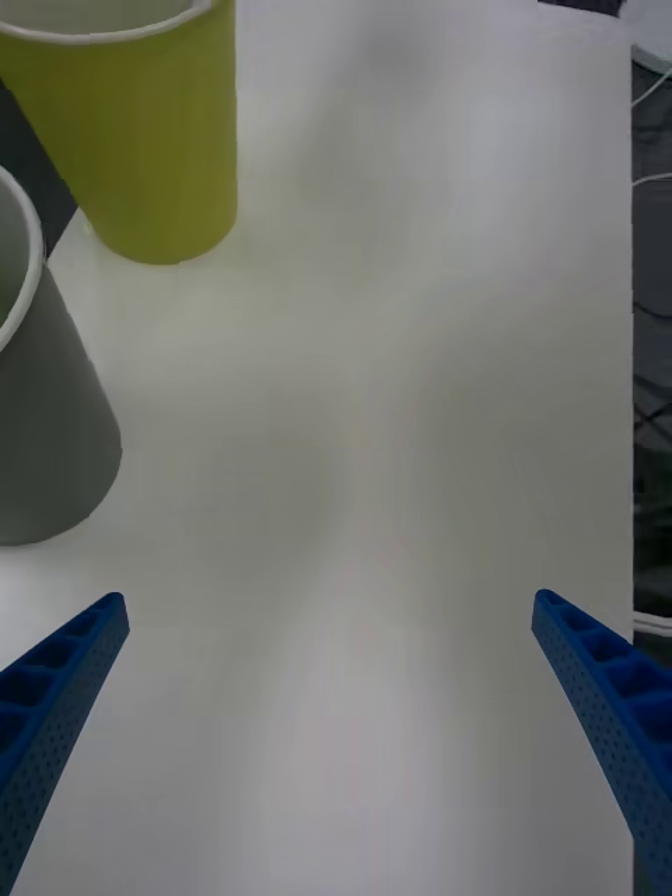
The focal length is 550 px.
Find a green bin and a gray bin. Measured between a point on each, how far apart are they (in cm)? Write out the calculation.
Green bin: at (147, 140), depth ≈ 43.0 cm
Gray bin: at (42, 405), depth ≈ 31.8 cm
Offset in the image plane ≈ 21.9 cm
Depth offset = 43.0 − 31.8 = 11.2 cm
Total distance = √(offset in the image plane² + depth offset²) = √(21.9² + 11.2²) = 24.6 cm
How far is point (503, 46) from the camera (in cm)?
76.1
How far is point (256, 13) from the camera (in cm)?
75.7
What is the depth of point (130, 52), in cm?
35.9
